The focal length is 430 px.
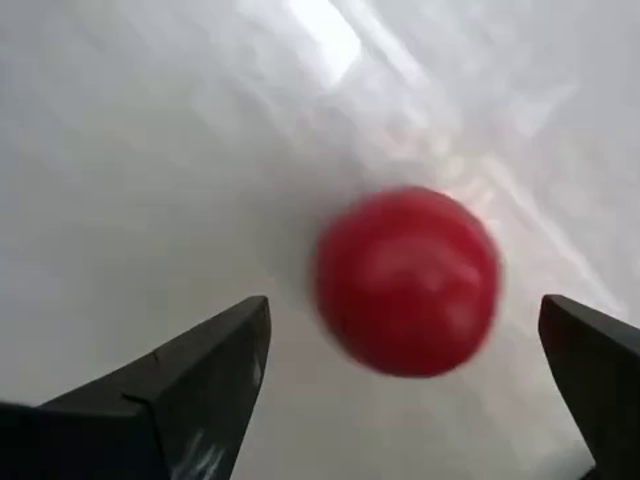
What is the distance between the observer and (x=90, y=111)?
0.569 feet

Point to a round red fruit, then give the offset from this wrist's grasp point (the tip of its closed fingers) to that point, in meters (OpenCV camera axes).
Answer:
[408,279], offset (0.008, -0.006, 0.030)

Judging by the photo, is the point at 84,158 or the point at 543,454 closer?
the point at 84,158

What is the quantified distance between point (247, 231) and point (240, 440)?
10.5 cm

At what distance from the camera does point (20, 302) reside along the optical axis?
19.1cm

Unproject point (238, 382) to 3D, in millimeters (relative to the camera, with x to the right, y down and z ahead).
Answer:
(-16, 28, 88)

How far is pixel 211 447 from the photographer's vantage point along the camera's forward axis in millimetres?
78

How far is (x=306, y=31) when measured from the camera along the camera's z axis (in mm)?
165

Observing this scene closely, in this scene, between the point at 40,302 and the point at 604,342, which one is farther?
the point at 40,302

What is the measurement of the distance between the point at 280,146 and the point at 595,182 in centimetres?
13.6

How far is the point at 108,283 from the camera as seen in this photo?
0.621 feet

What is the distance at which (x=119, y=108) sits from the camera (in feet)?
0.566

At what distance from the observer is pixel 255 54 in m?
0.167

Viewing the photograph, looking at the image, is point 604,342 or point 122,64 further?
point 122,64

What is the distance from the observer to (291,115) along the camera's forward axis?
17.2 cm

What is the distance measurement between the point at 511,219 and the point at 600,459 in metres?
0.119

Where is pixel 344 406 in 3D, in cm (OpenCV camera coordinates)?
(1.2, 7.9, 20.5)

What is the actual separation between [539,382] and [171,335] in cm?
17.6
